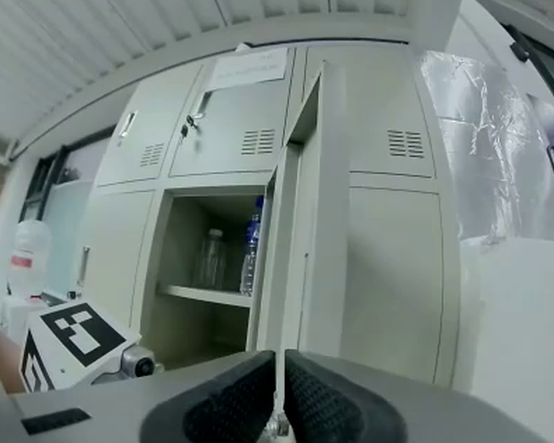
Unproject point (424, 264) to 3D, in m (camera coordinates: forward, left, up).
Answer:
(0.300, -0.241, -0.065)

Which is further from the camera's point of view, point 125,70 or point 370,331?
point 125,70

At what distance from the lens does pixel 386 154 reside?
374mm

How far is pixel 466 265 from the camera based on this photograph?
280 millimetres

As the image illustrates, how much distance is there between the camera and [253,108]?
47.8cm

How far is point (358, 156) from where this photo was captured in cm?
38.4

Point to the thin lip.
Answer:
[278,408]

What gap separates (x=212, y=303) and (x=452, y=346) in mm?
702

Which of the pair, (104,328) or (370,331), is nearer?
(104,328)

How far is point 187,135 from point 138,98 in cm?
37.7

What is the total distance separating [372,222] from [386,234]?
3.1cm

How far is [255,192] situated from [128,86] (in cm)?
218.2

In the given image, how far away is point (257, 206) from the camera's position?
51.5 cm

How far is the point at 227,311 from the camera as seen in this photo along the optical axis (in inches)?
28.61

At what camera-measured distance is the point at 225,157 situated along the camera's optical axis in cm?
44.7

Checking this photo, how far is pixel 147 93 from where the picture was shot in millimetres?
631

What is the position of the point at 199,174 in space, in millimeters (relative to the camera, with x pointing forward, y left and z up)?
(448, 167, 105)

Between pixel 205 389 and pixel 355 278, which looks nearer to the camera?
pixel 205 389
